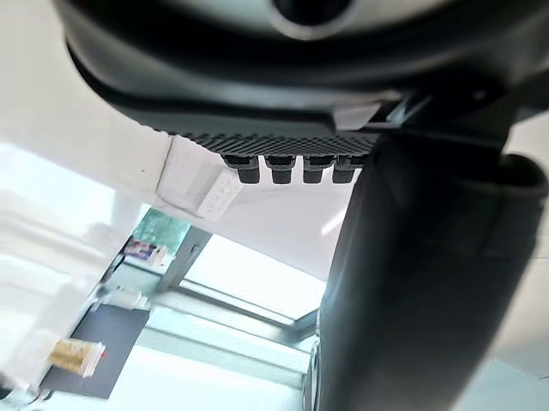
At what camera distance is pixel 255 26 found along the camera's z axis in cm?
3.7

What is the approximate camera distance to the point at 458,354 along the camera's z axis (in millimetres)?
51

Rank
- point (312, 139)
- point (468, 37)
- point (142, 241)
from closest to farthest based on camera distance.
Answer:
point (468, 37) → point (312, 139) → point (142, 241)

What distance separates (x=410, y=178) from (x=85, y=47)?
2.39 inches

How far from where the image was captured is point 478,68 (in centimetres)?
4.1

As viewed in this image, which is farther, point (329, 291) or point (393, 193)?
point (329, 291)

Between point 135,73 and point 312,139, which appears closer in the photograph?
point 135,73

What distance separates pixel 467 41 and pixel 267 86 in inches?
1.24

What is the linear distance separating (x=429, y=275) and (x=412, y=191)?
0.053ft

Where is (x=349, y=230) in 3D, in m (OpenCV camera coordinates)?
(0.015, 0.003, 0.062)

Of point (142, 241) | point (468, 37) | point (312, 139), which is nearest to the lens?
point (468, 37)

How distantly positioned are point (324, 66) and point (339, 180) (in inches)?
4.08

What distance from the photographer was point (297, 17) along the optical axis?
3.6 cm

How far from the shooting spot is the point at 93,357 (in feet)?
2.26

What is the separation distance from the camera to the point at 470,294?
4.8 cm

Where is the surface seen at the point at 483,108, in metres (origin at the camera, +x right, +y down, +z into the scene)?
(0.035, -0.020, 0.045)

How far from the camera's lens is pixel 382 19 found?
36 millimetres

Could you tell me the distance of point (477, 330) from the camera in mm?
50

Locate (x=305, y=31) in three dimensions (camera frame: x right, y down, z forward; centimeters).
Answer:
(0.3, -2.8, 3.8)

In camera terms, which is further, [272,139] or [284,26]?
[272,139]

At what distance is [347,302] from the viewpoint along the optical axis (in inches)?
2.37

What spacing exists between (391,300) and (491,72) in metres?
0.04

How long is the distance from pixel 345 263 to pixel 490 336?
0.03 meters
